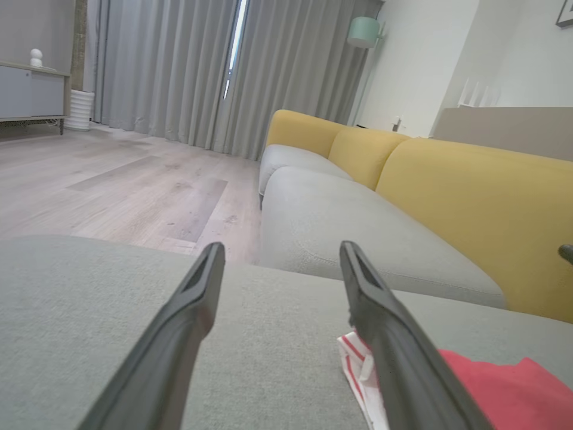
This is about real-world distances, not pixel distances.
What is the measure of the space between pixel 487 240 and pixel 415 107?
1.526 m

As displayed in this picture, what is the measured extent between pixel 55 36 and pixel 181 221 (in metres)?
2.424

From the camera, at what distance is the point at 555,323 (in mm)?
524

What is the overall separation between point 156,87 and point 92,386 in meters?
3.778

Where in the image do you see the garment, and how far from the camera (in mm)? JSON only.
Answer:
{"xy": [518, 394], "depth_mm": 213}

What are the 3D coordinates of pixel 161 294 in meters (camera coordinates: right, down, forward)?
(-0.132, 0.083, 0.300)

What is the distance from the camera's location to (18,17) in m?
2.048

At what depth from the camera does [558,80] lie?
1.351m

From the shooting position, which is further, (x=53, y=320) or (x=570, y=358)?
(x=570, y=358)

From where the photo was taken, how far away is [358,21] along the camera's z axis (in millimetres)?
2869

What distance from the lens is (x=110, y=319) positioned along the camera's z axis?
0.249 metres

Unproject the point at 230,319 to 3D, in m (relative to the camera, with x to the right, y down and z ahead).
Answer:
(-0.057, 0.105, 0.286)

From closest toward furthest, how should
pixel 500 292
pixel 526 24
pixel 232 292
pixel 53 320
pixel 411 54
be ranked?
pixel 53 320, pixel 232 292, pixel 500 292, pixel 526 24, pixel 411 54

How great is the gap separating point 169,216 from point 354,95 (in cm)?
292.4

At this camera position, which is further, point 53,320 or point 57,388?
point 53,320

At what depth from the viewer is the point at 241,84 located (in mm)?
3412

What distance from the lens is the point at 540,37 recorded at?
1500 mm

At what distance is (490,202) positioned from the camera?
0.882 meters
